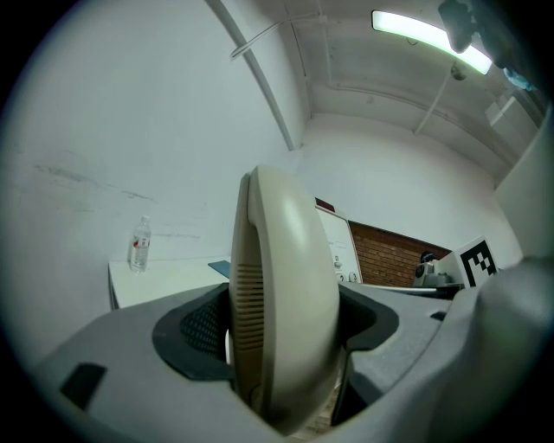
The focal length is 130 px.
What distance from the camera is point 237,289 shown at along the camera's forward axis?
0.256ft

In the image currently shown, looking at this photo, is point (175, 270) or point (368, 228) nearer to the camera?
point (175, 270)

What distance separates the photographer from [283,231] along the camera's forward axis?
2.71 inches

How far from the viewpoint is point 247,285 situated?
0.263 ft

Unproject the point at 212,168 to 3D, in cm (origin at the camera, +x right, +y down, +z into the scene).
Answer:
(-38.9, -31.5, 69.6)

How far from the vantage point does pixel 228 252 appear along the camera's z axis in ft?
3.384

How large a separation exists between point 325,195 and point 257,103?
1.239 metres

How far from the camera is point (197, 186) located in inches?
25.28

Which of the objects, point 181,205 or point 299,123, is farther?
point 299,123

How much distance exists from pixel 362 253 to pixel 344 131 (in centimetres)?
177.7

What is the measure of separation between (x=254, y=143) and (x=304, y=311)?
1157mm

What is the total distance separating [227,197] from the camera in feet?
2.874

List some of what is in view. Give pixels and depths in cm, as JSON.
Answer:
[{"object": "cream handset", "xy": [286, 304], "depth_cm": 5.4}]

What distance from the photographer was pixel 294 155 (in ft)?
5.363

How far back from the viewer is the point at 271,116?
1044 millimetres

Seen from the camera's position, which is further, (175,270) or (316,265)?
(175,270)

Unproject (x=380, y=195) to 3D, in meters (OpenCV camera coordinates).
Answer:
(1.299, -0.334, 1.399)

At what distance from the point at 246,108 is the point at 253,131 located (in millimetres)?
182
